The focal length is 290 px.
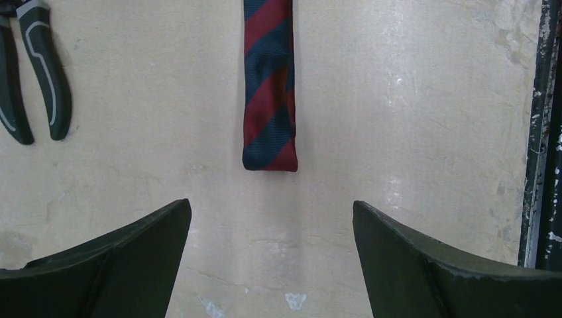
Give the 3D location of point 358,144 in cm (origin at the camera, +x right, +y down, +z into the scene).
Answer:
(5.8, -1.2, 22.5)

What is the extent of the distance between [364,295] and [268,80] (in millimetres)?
187

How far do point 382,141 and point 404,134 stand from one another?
1.8 centimetres

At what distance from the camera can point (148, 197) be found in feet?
0.77

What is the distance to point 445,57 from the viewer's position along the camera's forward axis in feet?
0.71

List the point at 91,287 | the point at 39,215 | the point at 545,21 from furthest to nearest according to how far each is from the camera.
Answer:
the point at 39,215 > the point at 545,21 > the point at 91,287

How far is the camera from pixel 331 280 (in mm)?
236

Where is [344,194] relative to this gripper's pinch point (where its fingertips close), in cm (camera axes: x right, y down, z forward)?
(5.6, 0.3, 8.1)

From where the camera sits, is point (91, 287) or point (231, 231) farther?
point (231, 231)

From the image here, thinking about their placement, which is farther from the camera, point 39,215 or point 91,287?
point 39,215

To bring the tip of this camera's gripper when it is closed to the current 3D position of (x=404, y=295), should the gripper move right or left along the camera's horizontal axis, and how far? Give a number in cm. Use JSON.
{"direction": "right", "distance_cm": 4.4}

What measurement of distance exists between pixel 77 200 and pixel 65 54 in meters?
0.12

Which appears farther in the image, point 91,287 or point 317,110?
point 317,110

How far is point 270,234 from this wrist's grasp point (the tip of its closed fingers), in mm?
93

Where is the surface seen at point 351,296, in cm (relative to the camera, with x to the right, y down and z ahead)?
(5.6, 11.3, 23.6)

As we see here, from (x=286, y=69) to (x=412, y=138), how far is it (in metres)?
0.11

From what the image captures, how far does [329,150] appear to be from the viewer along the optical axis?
22.6 cm

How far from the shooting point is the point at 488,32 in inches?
8.45

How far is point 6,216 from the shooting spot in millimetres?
240

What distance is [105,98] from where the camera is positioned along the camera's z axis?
0.751 ft

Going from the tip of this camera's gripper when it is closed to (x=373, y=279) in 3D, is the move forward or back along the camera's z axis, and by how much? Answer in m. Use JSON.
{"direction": "back", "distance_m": 0.034}

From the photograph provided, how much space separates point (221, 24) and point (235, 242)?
0.17 meters

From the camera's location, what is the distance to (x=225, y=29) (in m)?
0.22

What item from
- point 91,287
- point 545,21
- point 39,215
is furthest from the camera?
point 39,215

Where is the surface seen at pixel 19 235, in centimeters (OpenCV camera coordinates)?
(-22.6, 6.4, 24.1)

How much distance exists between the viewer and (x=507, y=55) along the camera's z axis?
215 millimetres

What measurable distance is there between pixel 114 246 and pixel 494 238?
0.870 feet
